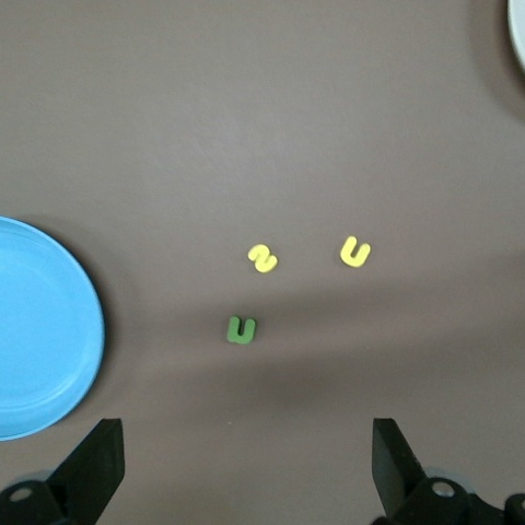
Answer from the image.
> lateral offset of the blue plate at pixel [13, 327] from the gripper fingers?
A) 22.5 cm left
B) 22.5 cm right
A
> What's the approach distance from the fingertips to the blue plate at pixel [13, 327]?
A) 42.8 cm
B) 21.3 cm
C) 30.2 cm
B
